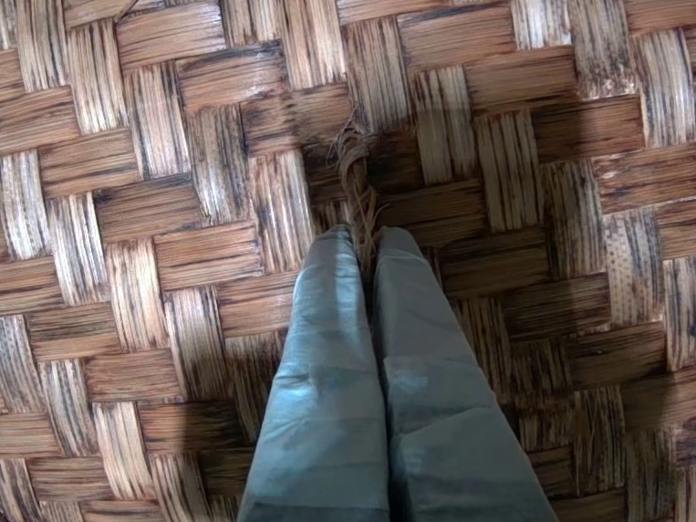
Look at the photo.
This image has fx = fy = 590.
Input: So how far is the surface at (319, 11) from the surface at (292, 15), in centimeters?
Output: 0.7 centimeters
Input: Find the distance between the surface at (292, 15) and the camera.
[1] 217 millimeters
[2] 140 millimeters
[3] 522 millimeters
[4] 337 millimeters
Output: 2
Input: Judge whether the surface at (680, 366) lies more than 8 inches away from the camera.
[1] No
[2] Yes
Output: 1
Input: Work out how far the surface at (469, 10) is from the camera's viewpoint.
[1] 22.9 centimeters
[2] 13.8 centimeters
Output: 2
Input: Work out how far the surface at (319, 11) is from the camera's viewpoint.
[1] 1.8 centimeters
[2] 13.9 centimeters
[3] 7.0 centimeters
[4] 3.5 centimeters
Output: 2
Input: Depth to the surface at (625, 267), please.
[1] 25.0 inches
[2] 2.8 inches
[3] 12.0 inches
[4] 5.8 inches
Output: 4
